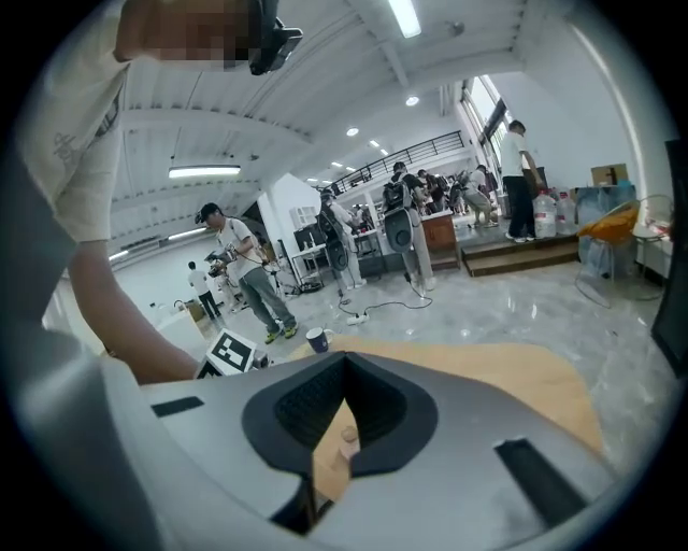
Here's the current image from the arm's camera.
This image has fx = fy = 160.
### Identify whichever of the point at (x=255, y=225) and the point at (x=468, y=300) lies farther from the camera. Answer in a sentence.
Between the point at (x=255, y=225) and the point at (x=468, y=300), the object deeper in the scene is the point at (x=255, y=225).

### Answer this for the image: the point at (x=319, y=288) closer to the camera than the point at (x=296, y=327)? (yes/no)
no

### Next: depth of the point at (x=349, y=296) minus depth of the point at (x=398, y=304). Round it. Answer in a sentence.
The distance from the camera to the point at (x=349, y=296) exceeds that to the point at (x=398, y=304) by 0.7 metres.

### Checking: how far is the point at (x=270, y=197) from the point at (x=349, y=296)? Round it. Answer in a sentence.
distance from the point at (x=270, y=197) to the point at (x=349, y=296) is roughly 3.6 metres

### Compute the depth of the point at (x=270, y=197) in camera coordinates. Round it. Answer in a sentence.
The z-distance from the camera to the point at (x=270, y=197) is 4.1 metres.

